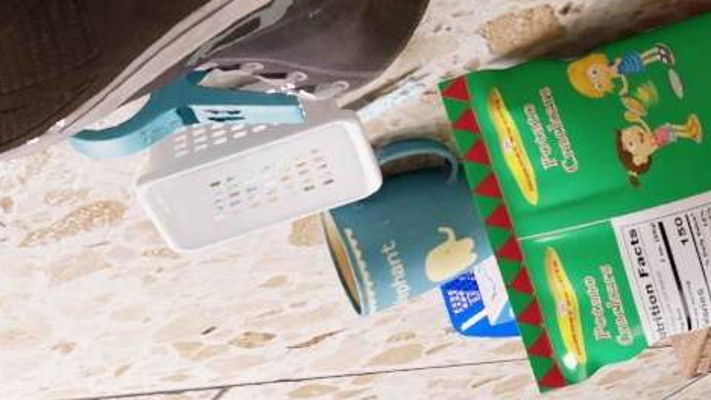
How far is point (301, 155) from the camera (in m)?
0.825
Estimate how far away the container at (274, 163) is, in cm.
78.7
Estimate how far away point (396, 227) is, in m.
0.866
